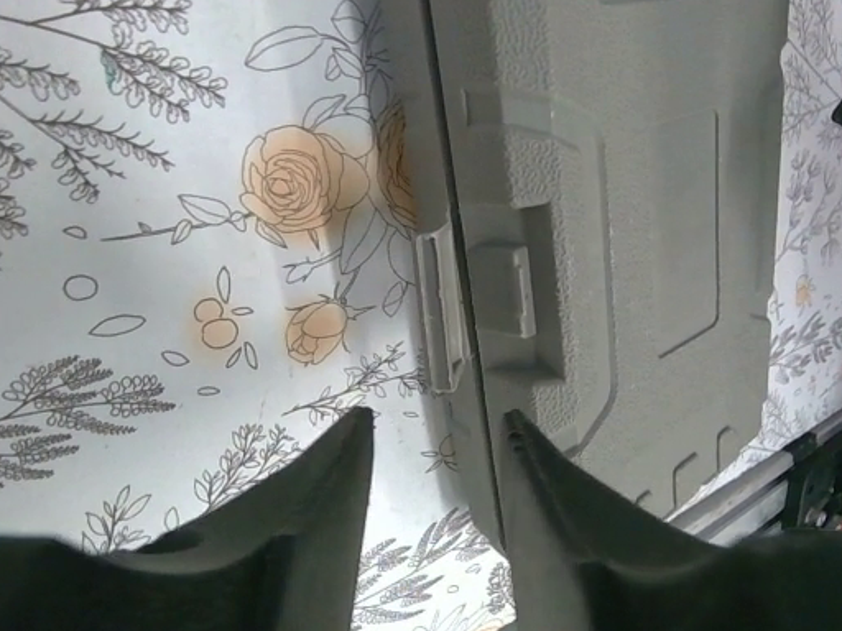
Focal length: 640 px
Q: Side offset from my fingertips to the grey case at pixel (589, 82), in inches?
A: Best guess: 1.4 in right.
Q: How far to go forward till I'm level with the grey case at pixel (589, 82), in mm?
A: 53 mm more.
